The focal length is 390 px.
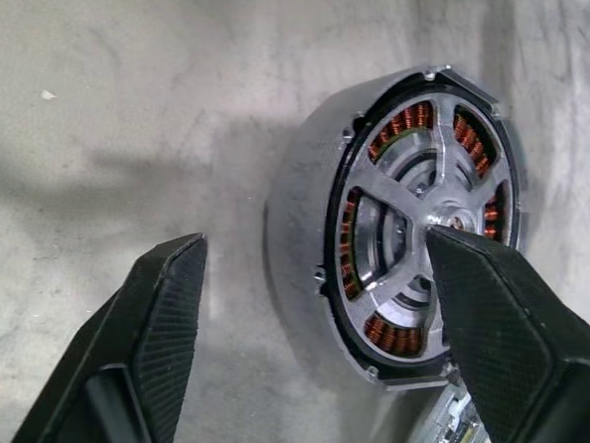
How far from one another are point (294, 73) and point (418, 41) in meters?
0.075

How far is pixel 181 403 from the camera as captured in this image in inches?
3.15

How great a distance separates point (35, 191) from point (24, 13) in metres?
0.044

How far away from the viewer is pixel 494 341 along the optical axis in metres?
0.073

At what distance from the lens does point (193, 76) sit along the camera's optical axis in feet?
0.385

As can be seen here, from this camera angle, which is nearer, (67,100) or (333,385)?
(67,100)

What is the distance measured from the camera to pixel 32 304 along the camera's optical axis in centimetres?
9.5

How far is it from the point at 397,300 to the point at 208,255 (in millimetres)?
62

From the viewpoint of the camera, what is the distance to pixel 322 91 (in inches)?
5.64

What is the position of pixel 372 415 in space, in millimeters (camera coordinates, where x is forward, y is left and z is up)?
(152, -30, -75)

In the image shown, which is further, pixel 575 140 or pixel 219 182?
pixel 575 140

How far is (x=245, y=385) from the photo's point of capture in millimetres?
125

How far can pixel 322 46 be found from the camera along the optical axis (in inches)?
5.69

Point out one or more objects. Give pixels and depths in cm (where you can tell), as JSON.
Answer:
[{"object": "spoked rotor", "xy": [421, 227]}, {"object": "motor housing", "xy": [297, 218], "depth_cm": 11.7}]

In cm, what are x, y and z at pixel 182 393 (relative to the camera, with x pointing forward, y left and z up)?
(8.1, 2.4, -3.6)

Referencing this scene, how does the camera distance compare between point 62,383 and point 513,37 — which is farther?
point 513,37

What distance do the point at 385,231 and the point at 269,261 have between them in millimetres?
39

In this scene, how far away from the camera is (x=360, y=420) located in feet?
0.489
